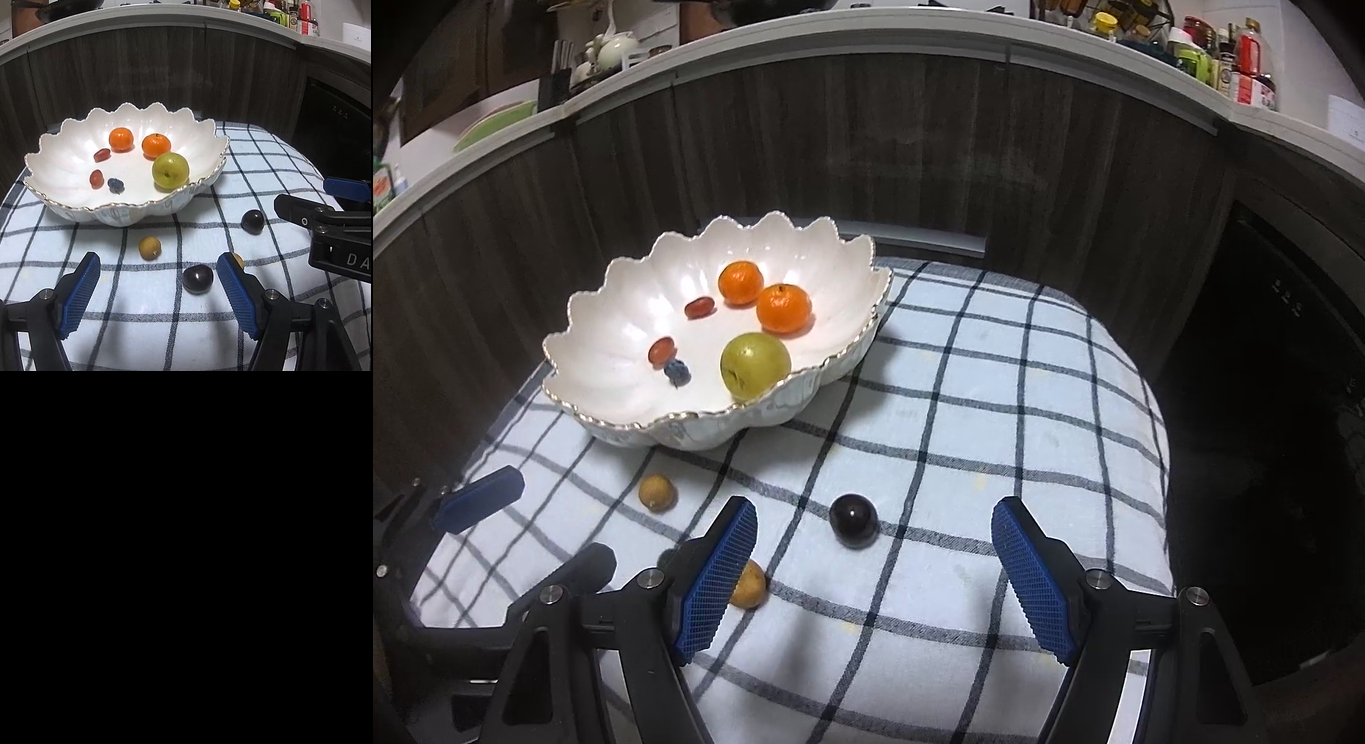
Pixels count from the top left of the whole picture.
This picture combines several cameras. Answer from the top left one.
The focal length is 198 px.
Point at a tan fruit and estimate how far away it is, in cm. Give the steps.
Pixel: (149, 248)
Edge pixels: (146, 237), (153, 259)
Span in pixels = √((153 - 146)² + (259 - 237)²) = 23 px
True span ≈ 2.4 cm
Depth = focal length × true span / span in pixels = 198 × 2.4 / 23 = 20.7 cm
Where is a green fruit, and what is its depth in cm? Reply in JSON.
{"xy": [170, 170], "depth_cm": 23.8}
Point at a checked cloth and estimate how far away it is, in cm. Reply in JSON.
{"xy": [128, 322], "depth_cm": 15.1}
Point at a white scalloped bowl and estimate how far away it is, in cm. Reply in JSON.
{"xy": [54, 139], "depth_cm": 28.9}
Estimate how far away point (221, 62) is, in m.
0.50
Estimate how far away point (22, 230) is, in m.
0.22
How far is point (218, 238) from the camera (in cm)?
21.4
